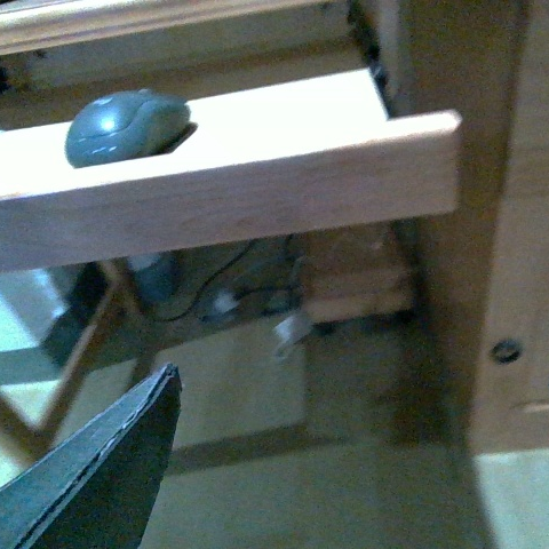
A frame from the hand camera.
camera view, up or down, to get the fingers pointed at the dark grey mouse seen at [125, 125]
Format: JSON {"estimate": "up"}
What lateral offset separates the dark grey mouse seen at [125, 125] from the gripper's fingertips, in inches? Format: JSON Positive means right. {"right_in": -5.0}
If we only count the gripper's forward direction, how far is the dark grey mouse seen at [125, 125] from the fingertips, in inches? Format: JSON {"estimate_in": 7.9}
